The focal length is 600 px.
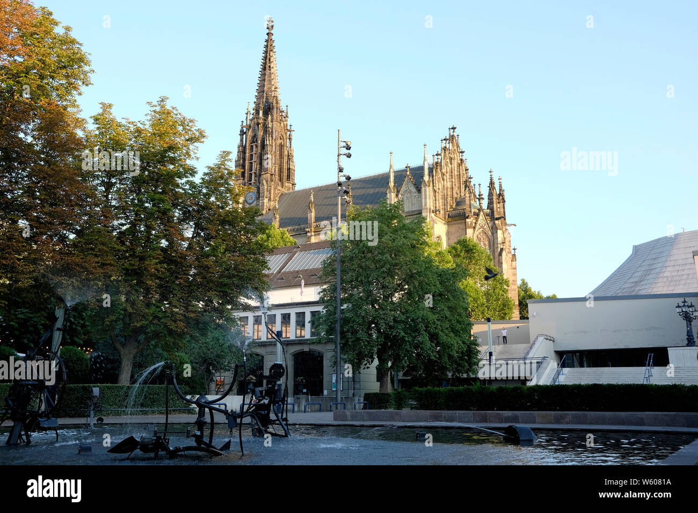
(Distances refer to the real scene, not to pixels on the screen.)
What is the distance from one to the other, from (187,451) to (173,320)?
20747mm

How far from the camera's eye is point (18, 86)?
974 inches

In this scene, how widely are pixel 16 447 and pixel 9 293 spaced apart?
14055mm

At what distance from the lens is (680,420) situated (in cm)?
1770

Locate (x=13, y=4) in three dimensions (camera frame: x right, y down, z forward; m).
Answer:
(-14.15, -10.66, 25.45)

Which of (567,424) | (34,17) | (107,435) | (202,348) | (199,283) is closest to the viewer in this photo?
(107,435)

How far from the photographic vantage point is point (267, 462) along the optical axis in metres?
9.41

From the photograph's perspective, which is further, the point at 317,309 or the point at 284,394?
the point at 317,309

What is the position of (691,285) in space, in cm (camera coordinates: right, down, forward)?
(3479, 297, 6122)

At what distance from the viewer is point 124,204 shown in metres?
28.5

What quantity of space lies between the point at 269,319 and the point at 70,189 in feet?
102

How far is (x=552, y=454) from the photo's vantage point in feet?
34.9

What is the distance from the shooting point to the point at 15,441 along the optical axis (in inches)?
470

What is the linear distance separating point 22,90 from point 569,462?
24.7 meters

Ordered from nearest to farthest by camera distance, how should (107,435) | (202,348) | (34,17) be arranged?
(107,435), (34,17), (202,348)

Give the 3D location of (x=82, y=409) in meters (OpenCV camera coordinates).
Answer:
(-12.91, 7.42, 29.22)

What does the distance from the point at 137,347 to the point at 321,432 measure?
1815 centimetres

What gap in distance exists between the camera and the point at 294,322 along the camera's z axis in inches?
2041

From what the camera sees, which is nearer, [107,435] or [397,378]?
[107,435]

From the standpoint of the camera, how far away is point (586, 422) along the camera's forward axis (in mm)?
18875

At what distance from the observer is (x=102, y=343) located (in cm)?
4244

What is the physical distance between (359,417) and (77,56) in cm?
2089

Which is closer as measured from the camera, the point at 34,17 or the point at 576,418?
the point at 576,418
